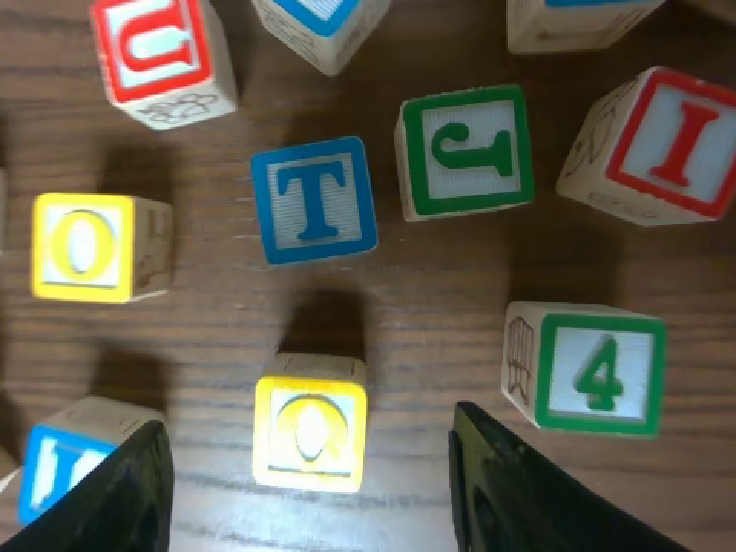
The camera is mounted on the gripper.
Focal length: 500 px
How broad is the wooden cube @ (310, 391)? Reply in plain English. From the image, the width of the wooden cube @ (310, 391) is estimated at 3.0 cm.
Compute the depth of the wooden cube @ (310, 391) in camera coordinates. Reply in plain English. Along the camera's viewing axis, the wooden cube @ (310, 391) is 13.3 cm out.
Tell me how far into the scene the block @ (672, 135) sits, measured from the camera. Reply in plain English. From the viewpoint of this photo, the block @ (672, 135) is 12.0 cm away.
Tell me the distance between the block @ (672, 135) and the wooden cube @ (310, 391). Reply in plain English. Going straight from the block @ (672, 135) to the wooden cube @ (310, 391) covers 11.0 cm.
